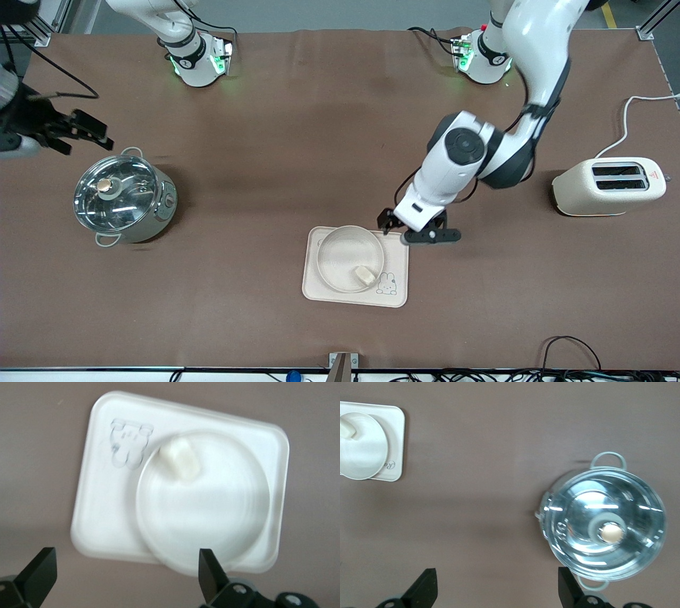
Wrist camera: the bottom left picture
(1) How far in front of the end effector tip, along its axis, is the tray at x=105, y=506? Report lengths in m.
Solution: 0.169 m
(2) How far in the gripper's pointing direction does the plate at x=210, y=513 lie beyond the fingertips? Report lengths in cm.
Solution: 19.4 cm
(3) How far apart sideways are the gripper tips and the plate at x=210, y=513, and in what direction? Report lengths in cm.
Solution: right: 11.0 cm
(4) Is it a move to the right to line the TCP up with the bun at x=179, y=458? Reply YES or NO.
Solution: YES
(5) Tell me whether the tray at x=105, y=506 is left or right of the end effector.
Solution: left
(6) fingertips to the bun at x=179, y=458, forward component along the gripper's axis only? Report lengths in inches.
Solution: 5.7 in
